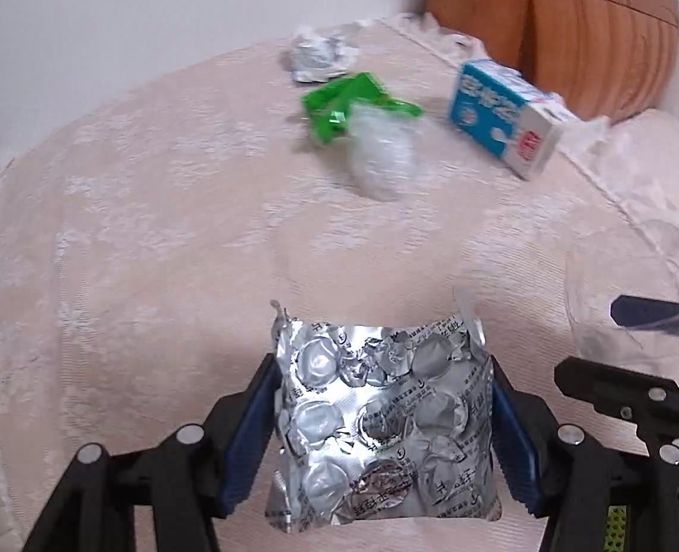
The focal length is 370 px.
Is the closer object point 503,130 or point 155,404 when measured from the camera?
point 155,404

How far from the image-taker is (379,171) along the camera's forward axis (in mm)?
246

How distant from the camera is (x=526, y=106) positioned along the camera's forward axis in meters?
0.237

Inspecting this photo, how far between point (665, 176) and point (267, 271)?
1.249 m

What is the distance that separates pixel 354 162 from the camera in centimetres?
24.9

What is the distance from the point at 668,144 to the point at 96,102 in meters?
1.647

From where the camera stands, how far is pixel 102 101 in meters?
0.342

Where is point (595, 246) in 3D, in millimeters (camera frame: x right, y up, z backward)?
(205, 24, -241)

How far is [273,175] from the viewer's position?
0.905ft

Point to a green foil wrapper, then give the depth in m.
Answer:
(350, 101), 0.252 m

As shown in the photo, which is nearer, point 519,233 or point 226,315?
point 226,315

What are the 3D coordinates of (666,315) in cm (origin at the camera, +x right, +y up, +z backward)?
(16.5, -2.0, -13.0)

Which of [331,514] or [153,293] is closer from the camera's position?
[331,514]

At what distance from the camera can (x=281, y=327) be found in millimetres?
102

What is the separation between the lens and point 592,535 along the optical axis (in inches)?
1.49

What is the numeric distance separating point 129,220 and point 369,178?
189mm

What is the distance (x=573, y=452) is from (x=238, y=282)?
205mm

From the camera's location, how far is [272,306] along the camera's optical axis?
0.218 meters

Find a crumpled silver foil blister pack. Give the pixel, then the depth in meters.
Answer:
(379,424), 0.090 meters
